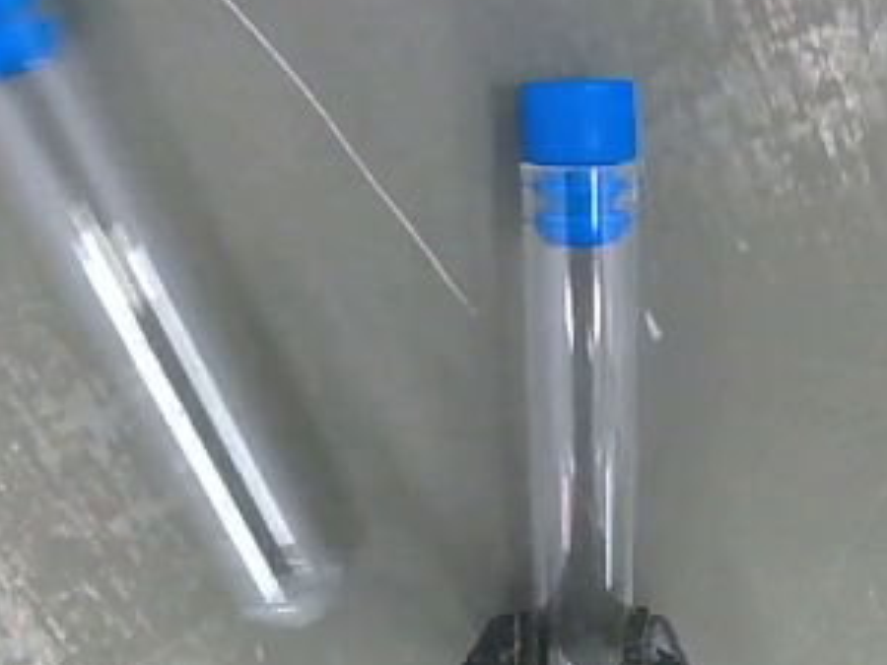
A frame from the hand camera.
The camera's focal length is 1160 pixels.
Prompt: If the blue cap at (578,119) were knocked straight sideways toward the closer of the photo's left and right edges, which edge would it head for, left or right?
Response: right

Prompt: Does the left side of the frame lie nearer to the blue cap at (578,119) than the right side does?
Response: no

